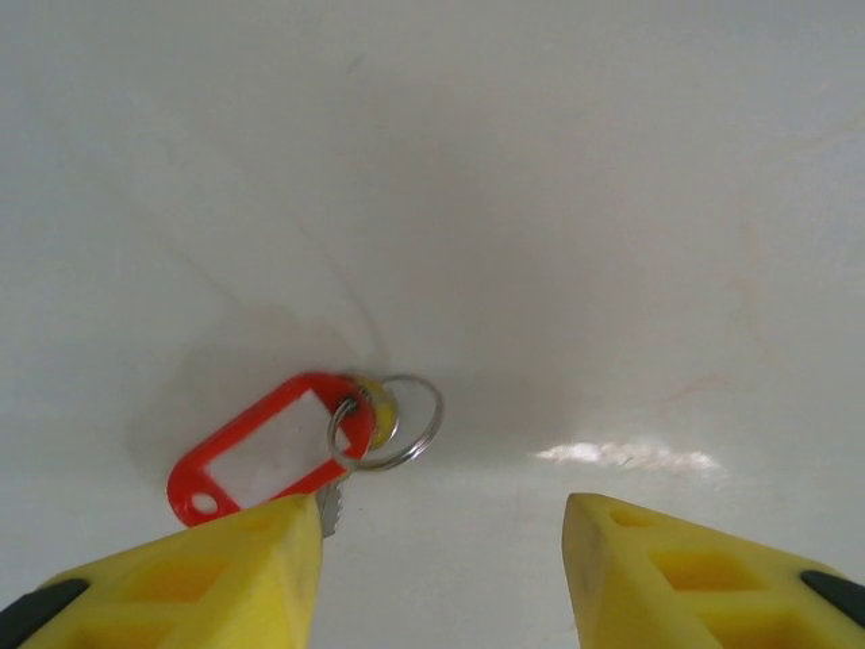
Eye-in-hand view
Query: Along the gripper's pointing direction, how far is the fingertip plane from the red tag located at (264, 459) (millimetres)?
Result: Approx. 19 millimetres.
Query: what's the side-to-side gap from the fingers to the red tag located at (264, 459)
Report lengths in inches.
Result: My estimate is 1.5 inches to the left.
